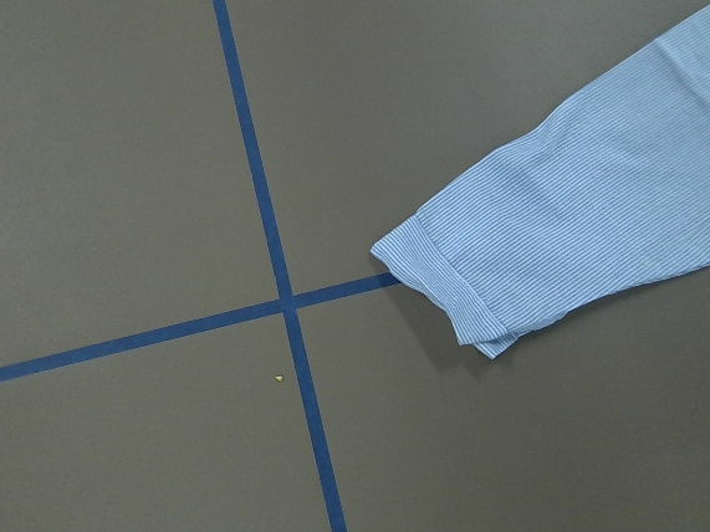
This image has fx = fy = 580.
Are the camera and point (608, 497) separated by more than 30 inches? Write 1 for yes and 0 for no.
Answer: 0
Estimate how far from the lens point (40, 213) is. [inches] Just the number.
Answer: 16.9
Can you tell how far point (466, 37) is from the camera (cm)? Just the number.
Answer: 46.2
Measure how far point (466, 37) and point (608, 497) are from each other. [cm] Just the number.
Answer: 35.4
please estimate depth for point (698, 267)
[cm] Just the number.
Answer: 42.3
